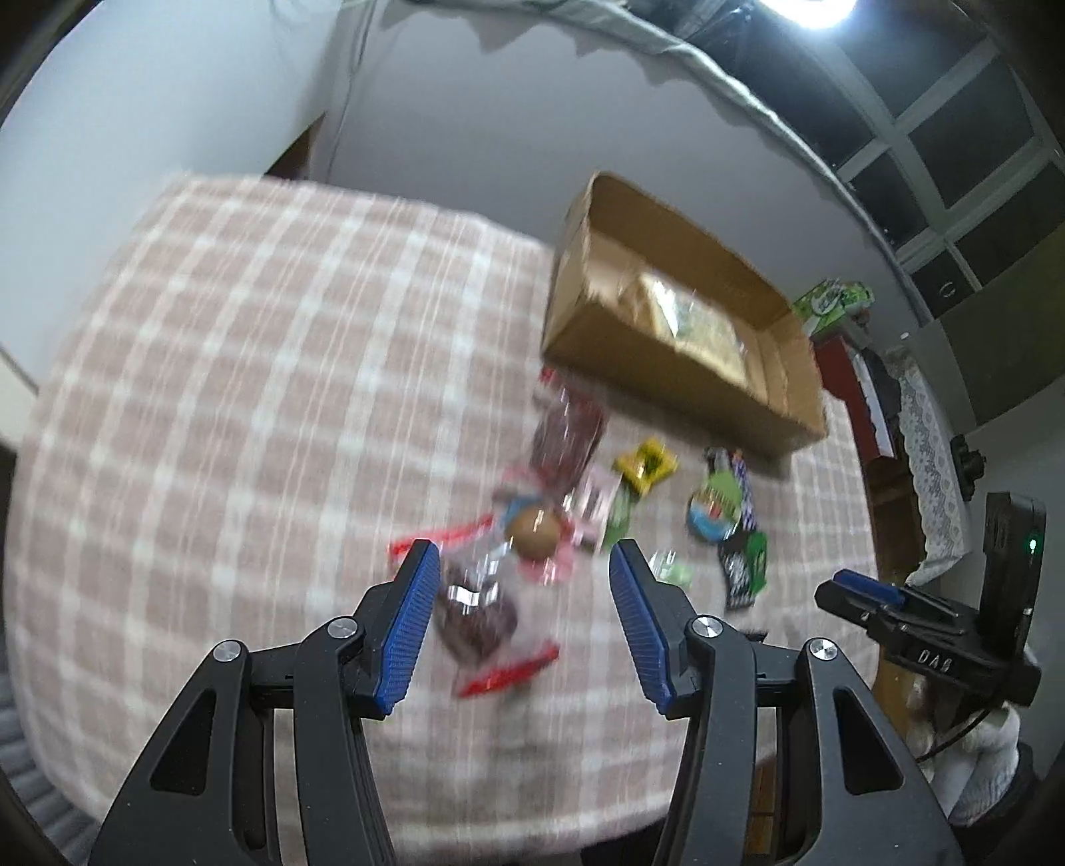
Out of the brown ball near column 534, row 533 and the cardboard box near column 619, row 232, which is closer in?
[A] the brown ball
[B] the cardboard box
[A] the brown ball
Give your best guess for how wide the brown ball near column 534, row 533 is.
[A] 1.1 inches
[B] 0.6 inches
[A] 1.1 inches
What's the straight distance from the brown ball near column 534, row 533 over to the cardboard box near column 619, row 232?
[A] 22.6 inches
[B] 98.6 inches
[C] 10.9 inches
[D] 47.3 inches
[C] 10.9 inches
